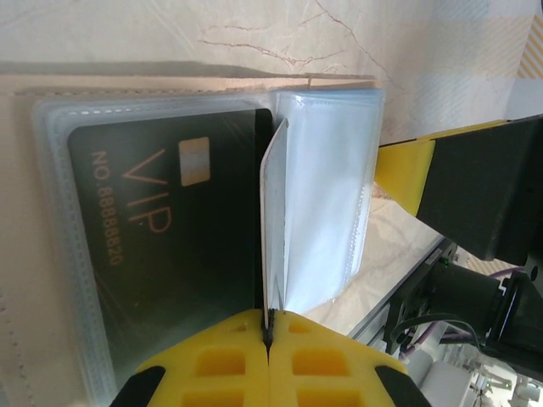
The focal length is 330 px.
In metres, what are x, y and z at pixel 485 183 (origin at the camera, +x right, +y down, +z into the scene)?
(0.088, -0.008, 0.132)

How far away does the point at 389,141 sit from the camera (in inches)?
7.56

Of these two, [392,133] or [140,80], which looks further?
[392,133]

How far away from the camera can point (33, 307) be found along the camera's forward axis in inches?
2.78

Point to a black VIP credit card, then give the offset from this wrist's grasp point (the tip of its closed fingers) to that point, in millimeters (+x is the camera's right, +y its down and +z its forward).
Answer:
(161, 254), offset (-28, -22, -6)

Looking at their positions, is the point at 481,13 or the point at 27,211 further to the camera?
the point at 481,13

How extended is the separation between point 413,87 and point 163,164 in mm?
173

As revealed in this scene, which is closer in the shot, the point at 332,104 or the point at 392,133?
the point at 332,104

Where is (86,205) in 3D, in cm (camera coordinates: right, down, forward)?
(-3.8, 0.0, 7.1)

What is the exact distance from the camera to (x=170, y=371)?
60mm

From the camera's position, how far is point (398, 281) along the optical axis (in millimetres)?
298

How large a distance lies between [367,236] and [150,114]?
16.6cm

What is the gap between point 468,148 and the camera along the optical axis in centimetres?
13.3

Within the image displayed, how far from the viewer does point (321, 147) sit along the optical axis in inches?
4.98

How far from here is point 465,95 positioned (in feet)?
0.954

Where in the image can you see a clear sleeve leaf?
(273, 229)

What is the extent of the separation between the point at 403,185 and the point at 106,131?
12.8cm

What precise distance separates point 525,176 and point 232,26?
12.1cm

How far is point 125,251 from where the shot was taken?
79 mm
